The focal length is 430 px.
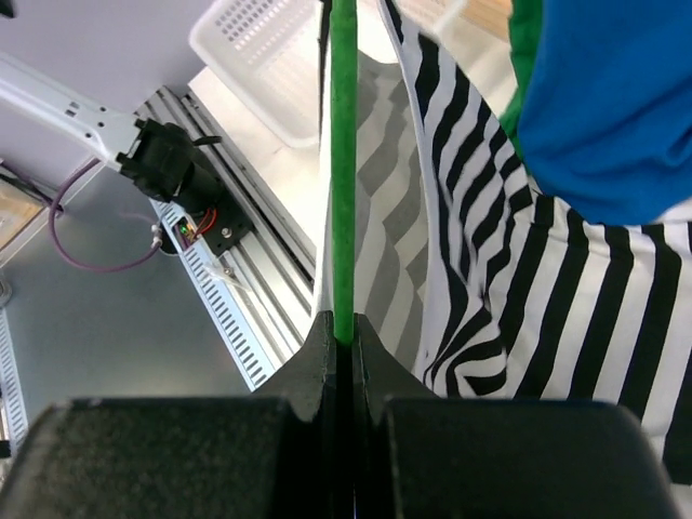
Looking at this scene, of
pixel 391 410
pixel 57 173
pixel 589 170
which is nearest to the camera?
pixel 391 410

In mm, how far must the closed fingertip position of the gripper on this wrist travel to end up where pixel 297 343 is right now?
360

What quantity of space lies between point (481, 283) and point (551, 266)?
0.232 ft

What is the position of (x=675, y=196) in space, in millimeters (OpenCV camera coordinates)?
(295, -62, 379)

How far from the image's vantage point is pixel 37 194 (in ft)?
2.503

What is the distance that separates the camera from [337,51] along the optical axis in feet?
0.291

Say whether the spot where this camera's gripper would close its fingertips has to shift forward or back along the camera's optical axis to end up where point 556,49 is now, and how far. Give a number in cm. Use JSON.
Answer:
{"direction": "forward", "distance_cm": 18.1}

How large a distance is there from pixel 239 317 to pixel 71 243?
410 millimetres

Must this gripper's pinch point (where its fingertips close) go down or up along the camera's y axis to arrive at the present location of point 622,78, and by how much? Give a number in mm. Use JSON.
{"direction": "up", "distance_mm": 171}

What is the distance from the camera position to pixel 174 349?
1.853 feet

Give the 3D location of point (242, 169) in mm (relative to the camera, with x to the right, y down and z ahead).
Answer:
(-161, -142, 631)

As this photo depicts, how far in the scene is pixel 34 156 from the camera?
742 mm

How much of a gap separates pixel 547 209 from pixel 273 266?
1.077ft

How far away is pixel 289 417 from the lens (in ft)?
0.129

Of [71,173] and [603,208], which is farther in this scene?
[71,173]

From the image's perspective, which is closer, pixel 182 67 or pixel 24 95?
pixel 24 95

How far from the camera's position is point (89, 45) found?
2.245 feet

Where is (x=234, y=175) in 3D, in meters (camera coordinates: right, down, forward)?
(-0.174, -0.133, 0.634)

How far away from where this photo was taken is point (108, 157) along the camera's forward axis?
0.483m

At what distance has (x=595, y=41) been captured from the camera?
0.322 metres

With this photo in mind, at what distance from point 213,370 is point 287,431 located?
1.746 feet

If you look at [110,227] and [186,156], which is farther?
[110,227]

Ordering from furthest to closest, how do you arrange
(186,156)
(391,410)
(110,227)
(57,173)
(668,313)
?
(57,173) → (110,227) → (186,156) → (668,313) → (391,410)

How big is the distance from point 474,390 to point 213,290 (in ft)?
1.188

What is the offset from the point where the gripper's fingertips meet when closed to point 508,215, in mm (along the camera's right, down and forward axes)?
(164, -69, 283)

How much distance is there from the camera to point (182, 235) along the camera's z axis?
63.1 centimetres

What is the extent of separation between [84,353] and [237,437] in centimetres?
72.4
